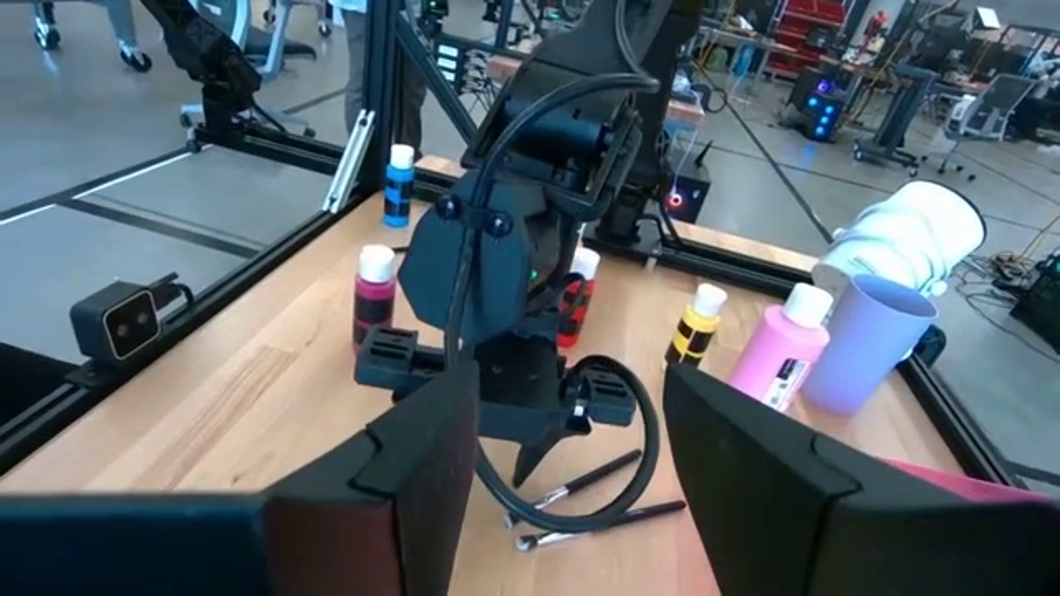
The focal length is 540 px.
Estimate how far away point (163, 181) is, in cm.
240.6
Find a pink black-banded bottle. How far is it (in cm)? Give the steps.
Position in the image: (376, 283)
Opposite edges: (354, 296), (394, 298)
Apparent size = √((394 − 354)² + (298 − 296)²) = 40 px
Actual size ≈ 3.2 cm
Distance from the camera = focal length × actual size ÷ apparent size = 540 × 3.2 ÷ 40 = 43.2 cm
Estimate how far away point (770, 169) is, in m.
4.460
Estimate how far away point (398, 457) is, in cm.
6.7
